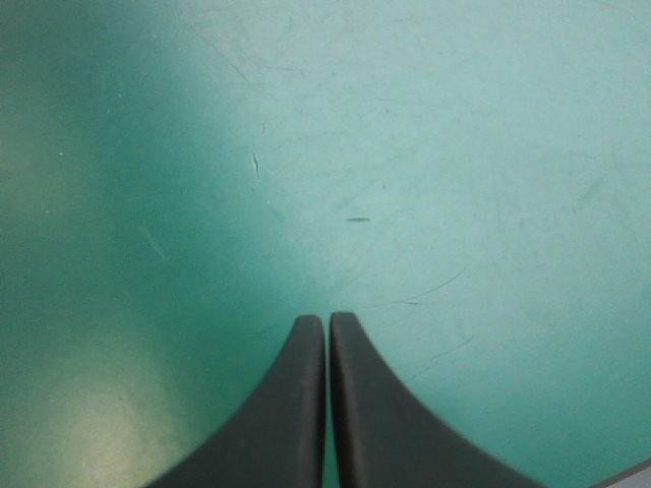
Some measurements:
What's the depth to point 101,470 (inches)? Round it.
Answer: 7 inches
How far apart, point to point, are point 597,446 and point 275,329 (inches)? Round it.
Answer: 5 inches
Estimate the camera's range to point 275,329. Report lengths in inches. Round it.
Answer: 8 inches
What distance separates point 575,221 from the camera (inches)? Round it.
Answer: 8 inches
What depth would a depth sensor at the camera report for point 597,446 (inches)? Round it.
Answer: 7 inches
